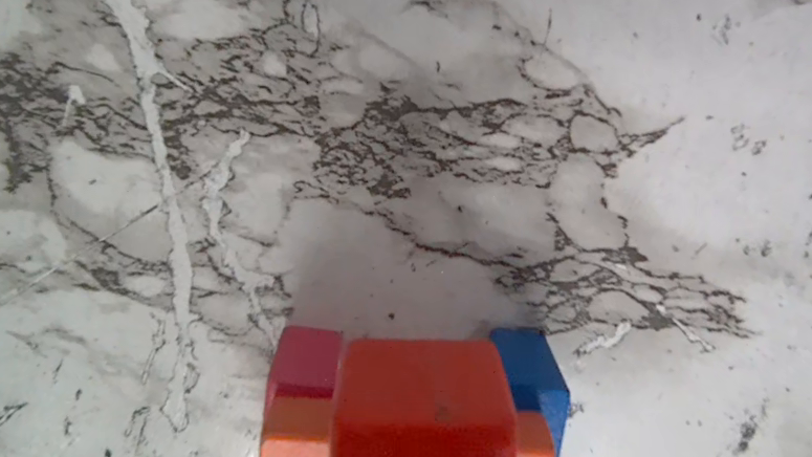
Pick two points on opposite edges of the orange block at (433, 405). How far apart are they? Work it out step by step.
True size ≈ 2.9 cm
Edge pixels: (336, 404), (514, 406)
Size in pixels = √((514 - 336)² + (406 - 404)²) = 178 px
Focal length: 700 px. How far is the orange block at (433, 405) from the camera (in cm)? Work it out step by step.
Depth = focal length × true size / size in pixels = 700 × 2.9 / 178 = 11.4 cm
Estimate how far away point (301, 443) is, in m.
0.140
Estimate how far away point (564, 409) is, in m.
0.157
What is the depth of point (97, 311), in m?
0.181
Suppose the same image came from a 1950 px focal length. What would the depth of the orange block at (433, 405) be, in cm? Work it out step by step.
Depth = focal length × true size / size in pixels = 1950 × 2.9 / 178 = 31.8 cm
